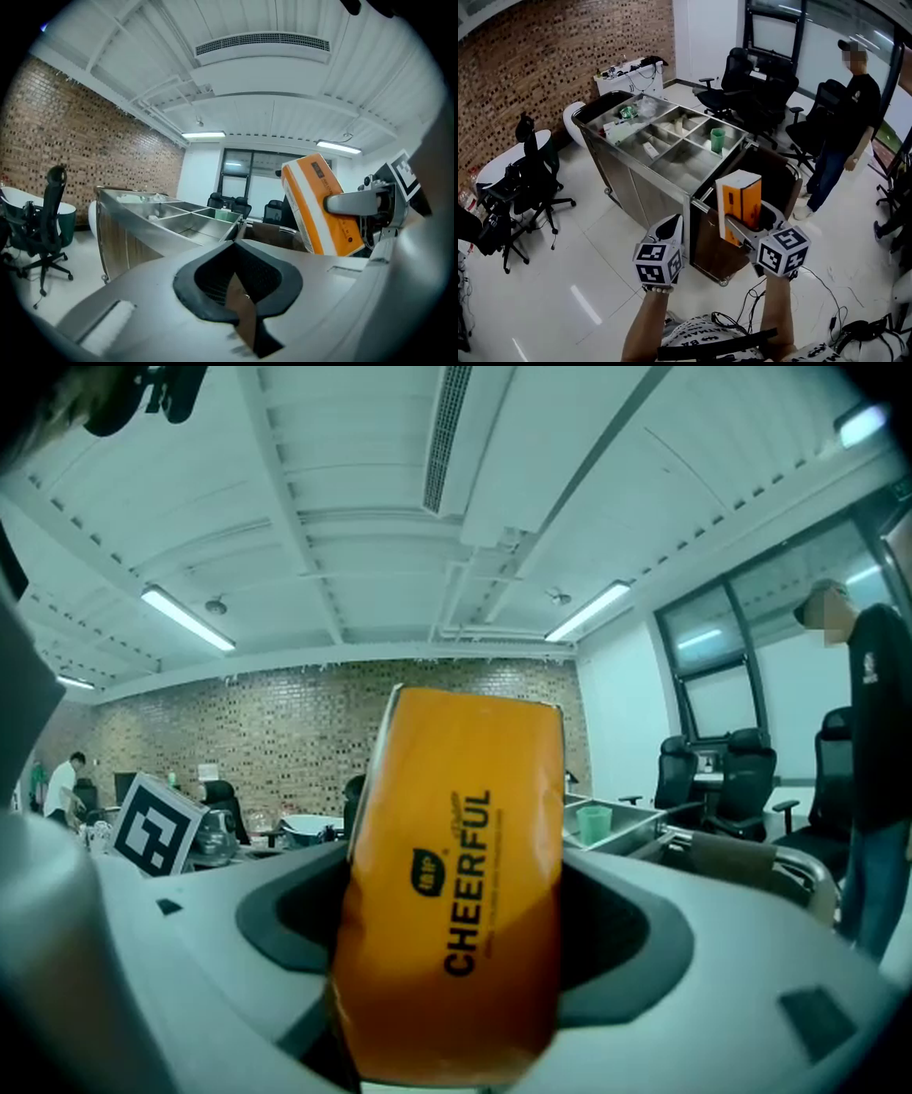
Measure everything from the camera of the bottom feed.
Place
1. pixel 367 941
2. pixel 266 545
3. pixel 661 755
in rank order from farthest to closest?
1. pixel 661 755
2. pixel 266 545
3. pixel 367 941

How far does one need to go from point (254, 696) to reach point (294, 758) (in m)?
1.02

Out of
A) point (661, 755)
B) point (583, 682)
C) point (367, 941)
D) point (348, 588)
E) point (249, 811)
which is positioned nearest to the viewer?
point (367, 941)

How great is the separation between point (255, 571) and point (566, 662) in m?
3.96

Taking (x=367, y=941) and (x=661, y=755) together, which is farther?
(x=661, y=755)

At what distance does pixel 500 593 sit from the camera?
211.5 centimetres

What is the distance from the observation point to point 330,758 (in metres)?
2.62

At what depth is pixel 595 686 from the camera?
3.03m

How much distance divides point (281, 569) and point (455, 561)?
1513mm

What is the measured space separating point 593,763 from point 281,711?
4.31 meters

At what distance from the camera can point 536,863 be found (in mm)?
87

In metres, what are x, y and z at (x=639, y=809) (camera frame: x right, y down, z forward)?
(0.393, 0.170, 0.418)

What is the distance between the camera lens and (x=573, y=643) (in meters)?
3.25

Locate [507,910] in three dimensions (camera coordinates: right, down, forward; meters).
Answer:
(0.022, 0.075, 0.083)

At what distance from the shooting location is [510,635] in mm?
2782

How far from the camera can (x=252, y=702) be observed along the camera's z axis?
2448 millimetres

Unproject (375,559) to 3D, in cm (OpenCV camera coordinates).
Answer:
(-68.6, -147.0, 170.7)

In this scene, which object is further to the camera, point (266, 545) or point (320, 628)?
point (320, 628)

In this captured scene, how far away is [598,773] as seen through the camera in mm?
3080

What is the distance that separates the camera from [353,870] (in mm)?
87

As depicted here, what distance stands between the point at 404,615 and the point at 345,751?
1.80 meters

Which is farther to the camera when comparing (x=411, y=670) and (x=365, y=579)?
(x=411, y=670)

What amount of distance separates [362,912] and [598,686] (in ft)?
11.82
